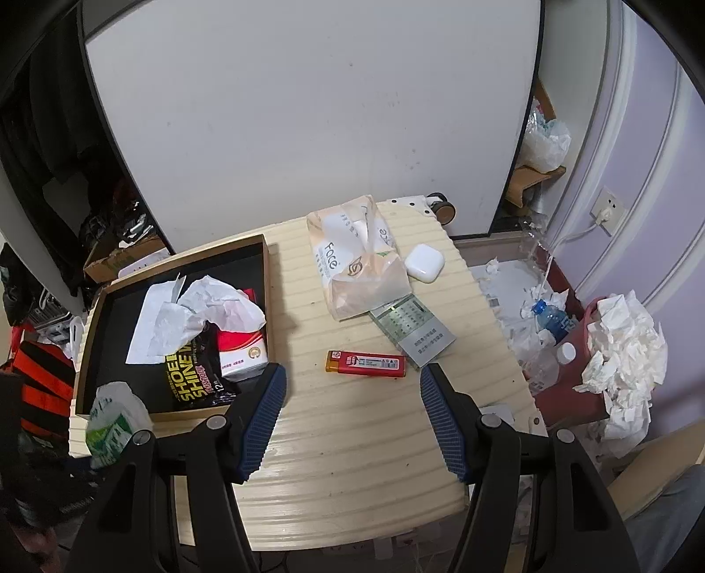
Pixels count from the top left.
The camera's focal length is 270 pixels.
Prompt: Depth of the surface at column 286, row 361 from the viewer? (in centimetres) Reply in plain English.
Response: The z-distance from the camera to the surface at column 286, row 361 is 26.7 centimeters.

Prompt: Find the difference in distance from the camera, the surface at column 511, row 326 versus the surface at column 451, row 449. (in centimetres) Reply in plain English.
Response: Behind the surface at column 451, row 449, at a greater camera distance, sits the surface at column 511, row 326, by 48.0 centimeters.

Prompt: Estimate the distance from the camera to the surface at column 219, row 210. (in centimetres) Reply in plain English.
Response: The surface at column 219, row 210 sits 40.9 centimeters from the camera.

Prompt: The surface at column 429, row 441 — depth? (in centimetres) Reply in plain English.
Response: The surface at column 429, row 441 appears at a camera distance of 21.6 centimeters.

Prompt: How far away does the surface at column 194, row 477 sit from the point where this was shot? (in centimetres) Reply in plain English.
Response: The z-distance from the camera to the surface at column 194, row 477 is 4.9 centimeters.

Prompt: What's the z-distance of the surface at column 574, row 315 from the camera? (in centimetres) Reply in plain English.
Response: The surface at column 574, row 315 has a depth from the camera of 52.8 centimeters.

